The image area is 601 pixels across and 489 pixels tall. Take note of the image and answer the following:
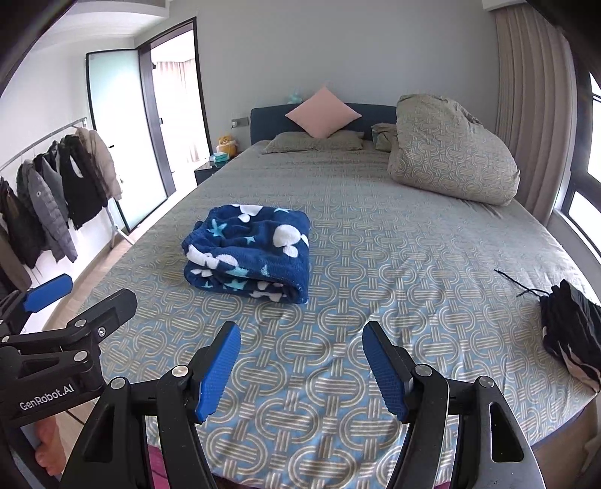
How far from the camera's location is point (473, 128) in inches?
27.08

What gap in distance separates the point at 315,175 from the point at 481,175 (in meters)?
0.762

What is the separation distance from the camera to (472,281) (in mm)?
434

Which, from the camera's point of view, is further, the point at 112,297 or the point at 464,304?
the point at 464,304

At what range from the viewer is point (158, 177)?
2.098 metres

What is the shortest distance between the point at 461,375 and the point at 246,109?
226.5cm

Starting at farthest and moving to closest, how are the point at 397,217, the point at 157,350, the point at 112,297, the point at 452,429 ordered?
the point at 397,217 > the point at 157,350 > the point at 452,429 > the point at 112,297

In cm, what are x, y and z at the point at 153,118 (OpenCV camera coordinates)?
(-163.3, -159.8, 175.0)

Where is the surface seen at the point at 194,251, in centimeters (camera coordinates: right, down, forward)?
(-21.8, -2.7, 42.5)

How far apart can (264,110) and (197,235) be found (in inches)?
67.83

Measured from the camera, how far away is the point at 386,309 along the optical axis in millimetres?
401

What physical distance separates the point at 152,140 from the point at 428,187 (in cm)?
259.7

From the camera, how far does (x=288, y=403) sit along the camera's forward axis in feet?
0.921

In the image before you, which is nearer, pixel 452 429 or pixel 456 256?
pixel 452 429

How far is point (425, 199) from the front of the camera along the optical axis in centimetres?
78.1

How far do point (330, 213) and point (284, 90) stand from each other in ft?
5.331

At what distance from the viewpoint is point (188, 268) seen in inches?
17.31

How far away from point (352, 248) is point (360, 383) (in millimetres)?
332

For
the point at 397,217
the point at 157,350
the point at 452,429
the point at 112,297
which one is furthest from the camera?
the point at 397,217

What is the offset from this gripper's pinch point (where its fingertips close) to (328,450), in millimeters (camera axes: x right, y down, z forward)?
(31, 202, 94)

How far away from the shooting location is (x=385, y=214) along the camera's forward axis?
2.234ft

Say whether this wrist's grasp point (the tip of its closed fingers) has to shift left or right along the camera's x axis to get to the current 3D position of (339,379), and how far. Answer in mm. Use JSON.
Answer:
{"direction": "right", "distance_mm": 52}

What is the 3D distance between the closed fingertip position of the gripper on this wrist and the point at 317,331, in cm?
25.8

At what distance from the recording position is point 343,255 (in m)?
0.526

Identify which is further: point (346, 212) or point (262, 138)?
point (262, 138)

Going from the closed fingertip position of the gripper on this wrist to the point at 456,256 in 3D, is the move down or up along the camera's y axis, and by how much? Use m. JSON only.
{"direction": "up", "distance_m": 0.058}

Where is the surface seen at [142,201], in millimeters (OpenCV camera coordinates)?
(-1696, -670, 1950)
